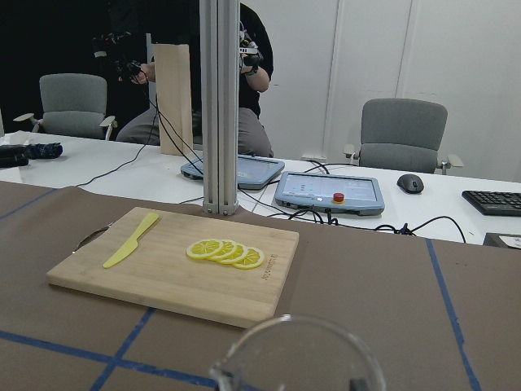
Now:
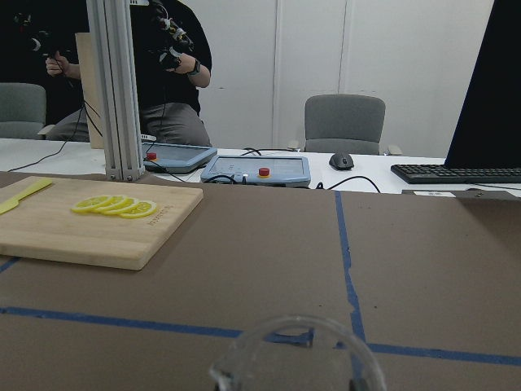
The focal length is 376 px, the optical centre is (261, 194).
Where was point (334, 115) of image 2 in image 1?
[393, 120]
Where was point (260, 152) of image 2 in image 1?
[327, 168]
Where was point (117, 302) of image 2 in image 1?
[256, 371]
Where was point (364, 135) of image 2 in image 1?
[422, 142]
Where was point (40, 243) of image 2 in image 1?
[173, 298]
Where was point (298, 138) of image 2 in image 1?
[352, 140]
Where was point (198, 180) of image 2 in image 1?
[270, 200]
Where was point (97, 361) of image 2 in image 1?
out of view
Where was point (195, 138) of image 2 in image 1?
[259, 145]
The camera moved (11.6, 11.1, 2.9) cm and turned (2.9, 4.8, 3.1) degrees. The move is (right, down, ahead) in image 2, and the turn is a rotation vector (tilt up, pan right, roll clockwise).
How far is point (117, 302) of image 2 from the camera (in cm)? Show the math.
In image 1: (256, 371)
Lens distortion: small
Corrected for the turn = (256, 371) rotated by (-2.9, -4.8, -3.1) degrees = (234, 396)
Disparity in x = 234 - 117 = 117 px
Pixels from centre = 234 - 261 = -27 px
Depth = (focal length * move right - pixels from centre * move ahead) / disparity = (376 * 11.6 - (-27) * 2.9) / 117 = (4361.6 - (-78.3)) / 117 = 4439.9 / 117 = 37.9 cm
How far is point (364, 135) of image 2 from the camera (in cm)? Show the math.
In image 1: (422, 142)
Lens distortion: small
Corrected for the turn = (422, 142) rotated by (-2.9, -4.8, -3.1) degrees = (383, 155)
Disparity in y = 155 - 135 = 20 px
Pixels from centre = 155 - 194 = -39 px
Depth = (focal length * move down - pixels from centre * move ahead) / disparity = (376 * 11.1 - (-39) * 2.9) / 20 = (4173.6 - (-113.1)) / 20 = 4286.7 / 20 = 214.3 cm
